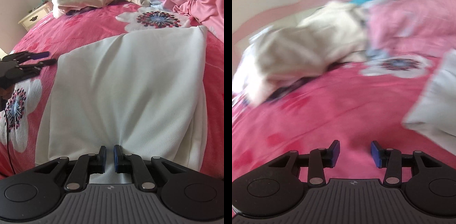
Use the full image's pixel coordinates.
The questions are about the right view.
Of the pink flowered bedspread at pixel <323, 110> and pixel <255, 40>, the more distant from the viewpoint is pixel <255, 40>.
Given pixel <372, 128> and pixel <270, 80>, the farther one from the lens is pixel <270, 80>.
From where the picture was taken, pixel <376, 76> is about 30.0 cm away.
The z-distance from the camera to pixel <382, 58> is 40.0 cm.
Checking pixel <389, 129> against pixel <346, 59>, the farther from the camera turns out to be pixel <346, 59>.
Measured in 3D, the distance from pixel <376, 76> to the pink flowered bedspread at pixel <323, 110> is 15.5 cm.
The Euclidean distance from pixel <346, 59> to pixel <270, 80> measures 25.2 cm.
